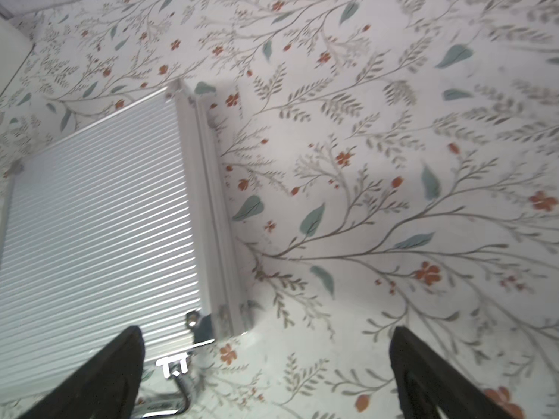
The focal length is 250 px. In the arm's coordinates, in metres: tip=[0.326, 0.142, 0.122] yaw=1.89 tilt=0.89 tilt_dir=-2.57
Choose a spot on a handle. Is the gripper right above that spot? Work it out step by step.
Handle: at (164, 403)
Where the gripper would land: (310, 327)
Gap right in the picture: about -0.123 m
Gap up in the picture: about -0.056 m
Picture right, in the arm's axes = (cos(yaw), sin(yaw)) = (cos(1.89), sin(1.89)) = (-0.314, 0.949)
Picture up, in the arm's axes = (-sin(yaw), cos(yaw)) = (-0.949, -0.314)
Move = gap right * picture right + gap up * picture up = -0.123 * (-0.314, 0.949) + (-0.056) * (-0.949, -0.314) = (0.092, -0.099) m
Target = tip + move = (0.326, 0.142) + (0.092, -0.099) = (0.418, 0.043) m
Length of the move = sqrt(0.092^2 + (-0.099)^2) = 0.135 m
Lined up (within 0.02 m)? 0.135 >= 0.02, so no
